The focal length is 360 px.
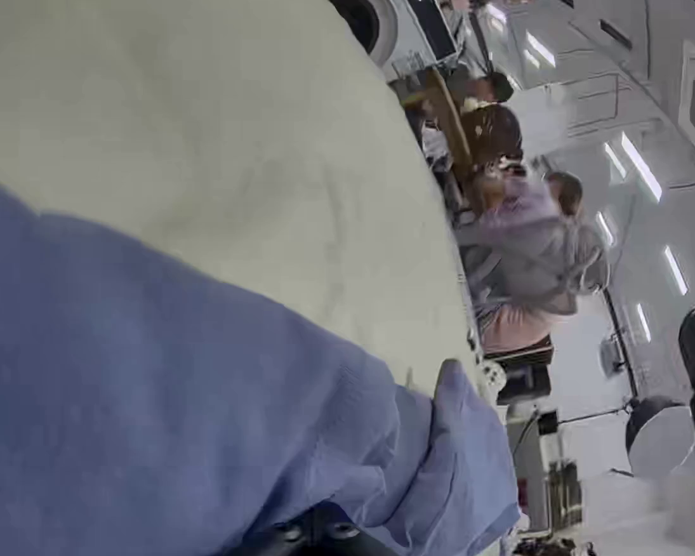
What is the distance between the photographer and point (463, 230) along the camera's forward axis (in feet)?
4.740

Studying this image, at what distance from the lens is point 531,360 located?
592.3cm

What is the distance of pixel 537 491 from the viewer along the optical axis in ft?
8.891

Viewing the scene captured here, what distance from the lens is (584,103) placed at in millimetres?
5235

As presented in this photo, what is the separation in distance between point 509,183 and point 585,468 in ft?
20.188

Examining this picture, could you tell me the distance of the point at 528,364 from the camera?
19.417 feet

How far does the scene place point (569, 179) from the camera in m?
1.554

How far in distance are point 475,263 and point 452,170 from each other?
0.459 meters

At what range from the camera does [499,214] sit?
5.135 ft

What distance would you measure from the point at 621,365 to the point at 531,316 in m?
5.387

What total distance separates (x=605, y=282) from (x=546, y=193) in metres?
0.458

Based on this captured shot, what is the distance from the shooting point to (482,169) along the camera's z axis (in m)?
1.558

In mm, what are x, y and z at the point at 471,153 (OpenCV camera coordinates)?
(541, -550, 1487)

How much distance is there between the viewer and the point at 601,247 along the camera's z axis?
1201 mm

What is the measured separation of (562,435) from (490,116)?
6.060 meters

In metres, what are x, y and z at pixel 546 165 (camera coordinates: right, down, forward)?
(3.898, -2.322, 6.374)

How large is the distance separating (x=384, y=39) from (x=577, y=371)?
6406mm

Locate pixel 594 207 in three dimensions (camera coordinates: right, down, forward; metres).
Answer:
(4.586, -1.486, 5.789)
